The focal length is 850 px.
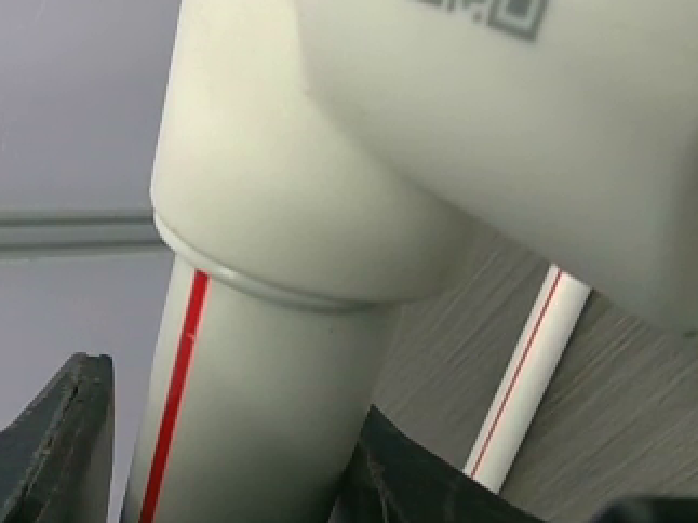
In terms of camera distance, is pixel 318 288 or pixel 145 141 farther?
pixel 145 141

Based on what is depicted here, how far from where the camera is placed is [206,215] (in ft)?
0.276

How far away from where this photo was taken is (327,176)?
7.9cm

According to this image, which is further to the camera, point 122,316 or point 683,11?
point 122,316

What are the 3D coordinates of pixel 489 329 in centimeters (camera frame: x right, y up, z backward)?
(8.9, -4.4, -56.7)

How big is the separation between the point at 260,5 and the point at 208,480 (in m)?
0.053

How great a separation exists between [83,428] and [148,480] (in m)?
0.010

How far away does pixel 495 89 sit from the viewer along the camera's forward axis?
6.2 centimetres

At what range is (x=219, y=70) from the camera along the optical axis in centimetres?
8.0

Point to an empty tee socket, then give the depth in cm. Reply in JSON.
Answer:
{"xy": [554, 29], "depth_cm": 5.8}

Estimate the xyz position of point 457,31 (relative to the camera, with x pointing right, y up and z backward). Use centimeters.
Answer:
(0.8, 1.6, -6.3)

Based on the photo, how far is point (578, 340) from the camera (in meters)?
0.516

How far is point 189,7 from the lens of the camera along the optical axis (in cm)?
8.2

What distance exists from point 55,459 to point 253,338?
2.7 cm

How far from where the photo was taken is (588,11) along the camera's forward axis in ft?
0.187

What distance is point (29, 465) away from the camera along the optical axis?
8.8 centimetres

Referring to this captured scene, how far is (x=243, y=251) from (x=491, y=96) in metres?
0.031

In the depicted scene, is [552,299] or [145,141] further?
[145,141]

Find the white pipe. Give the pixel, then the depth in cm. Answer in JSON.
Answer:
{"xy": [240, 437], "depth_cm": 9.3}
